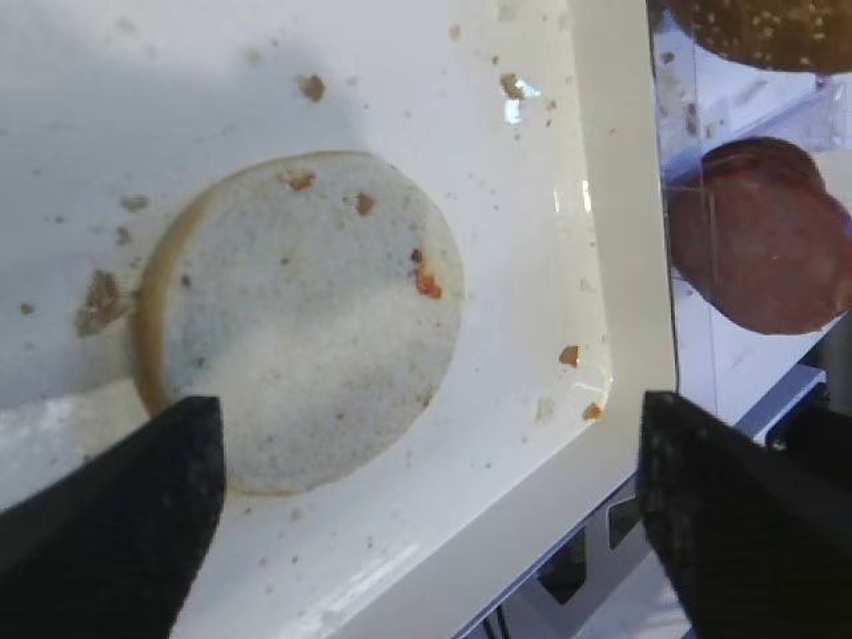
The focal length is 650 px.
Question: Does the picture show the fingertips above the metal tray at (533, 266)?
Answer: No

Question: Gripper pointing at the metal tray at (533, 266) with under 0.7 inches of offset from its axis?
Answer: No

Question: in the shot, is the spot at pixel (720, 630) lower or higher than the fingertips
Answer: Lower

